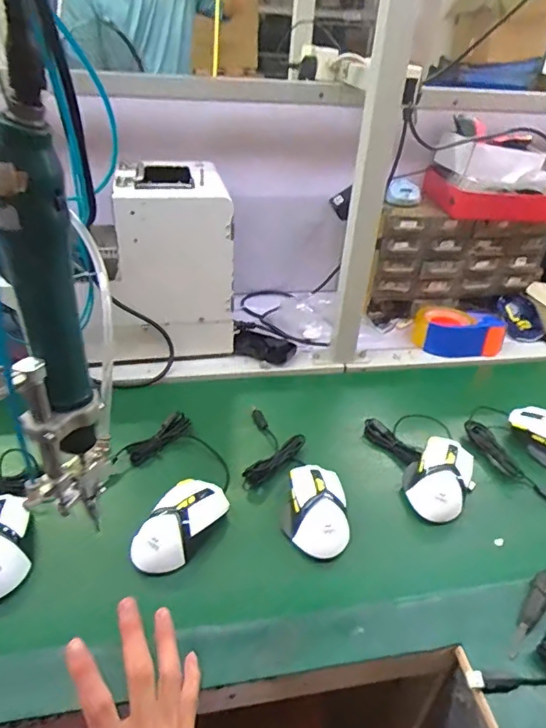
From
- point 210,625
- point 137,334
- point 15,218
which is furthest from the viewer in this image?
point 137,334

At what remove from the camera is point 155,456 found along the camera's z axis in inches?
26.24

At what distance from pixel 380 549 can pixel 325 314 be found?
19.28 inches

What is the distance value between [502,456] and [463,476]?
4.09 inches

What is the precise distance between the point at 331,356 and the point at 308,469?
0.898 ft

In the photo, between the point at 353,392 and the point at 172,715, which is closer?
the point at 172,715

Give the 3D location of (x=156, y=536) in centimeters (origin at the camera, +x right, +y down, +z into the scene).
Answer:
(-12.5, 18.5, 53.3)

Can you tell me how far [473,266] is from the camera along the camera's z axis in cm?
93.5

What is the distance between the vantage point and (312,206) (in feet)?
3.29

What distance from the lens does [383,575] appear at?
21.17 inches

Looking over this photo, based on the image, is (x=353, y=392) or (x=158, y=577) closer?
(x=158, y=577)

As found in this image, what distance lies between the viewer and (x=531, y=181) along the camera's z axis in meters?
0.83

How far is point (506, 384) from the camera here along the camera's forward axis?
879 mm

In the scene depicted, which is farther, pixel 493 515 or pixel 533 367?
pixel 533 367

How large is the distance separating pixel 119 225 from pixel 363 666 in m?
0.60

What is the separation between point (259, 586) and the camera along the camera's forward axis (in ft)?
1.72

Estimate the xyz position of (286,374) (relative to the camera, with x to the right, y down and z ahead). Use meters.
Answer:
(0.023, 0.018, 0.837)

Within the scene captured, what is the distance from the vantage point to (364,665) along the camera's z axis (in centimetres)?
46.7

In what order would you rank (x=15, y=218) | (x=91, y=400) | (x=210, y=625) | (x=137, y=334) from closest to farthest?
(x=15, y=218) < (x=91, y=400) < (x=210, y=625) < (x=137, y=334)

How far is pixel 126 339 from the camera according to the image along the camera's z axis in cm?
80.5

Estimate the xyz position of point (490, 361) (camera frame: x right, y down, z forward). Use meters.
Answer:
(0.389, -0.005, 0.885)

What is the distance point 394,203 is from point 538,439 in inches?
18.52

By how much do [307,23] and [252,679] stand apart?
1123mm
